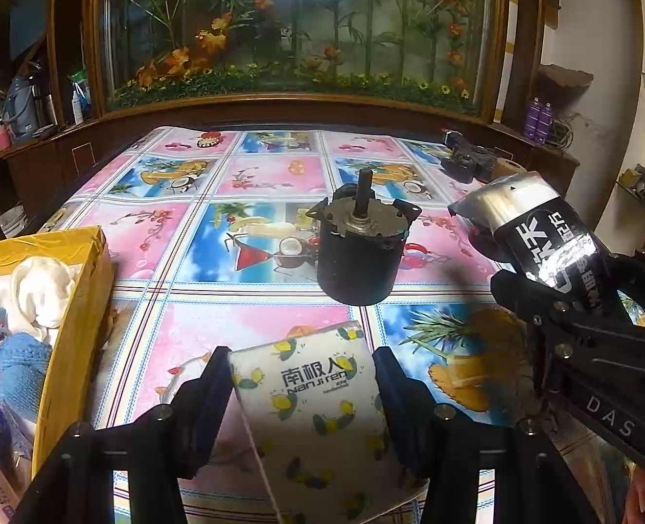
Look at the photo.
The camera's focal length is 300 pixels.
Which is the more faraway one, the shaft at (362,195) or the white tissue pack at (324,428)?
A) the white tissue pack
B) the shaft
B
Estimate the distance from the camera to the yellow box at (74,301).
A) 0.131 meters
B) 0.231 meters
A
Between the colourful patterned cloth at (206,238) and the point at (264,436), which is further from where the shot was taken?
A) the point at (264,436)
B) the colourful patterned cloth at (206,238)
B
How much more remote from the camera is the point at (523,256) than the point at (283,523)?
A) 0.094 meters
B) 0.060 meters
B
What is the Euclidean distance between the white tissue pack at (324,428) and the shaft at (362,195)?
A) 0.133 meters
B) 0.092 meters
A
